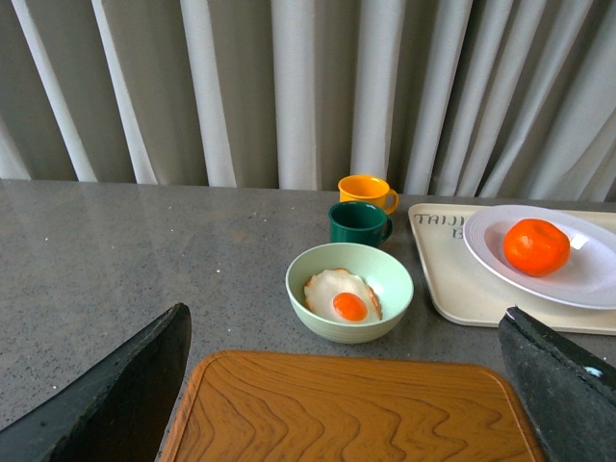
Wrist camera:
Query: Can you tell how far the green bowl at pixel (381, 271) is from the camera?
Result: 44.2 cm.
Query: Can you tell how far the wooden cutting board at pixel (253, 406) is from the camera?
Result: 32.3 cm.
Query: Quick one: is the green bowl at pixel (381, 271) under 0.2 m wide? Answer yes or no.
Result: Yes.
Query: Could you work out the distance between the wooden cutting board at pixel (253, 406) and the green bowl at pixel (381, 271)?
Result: 20.5 cm.
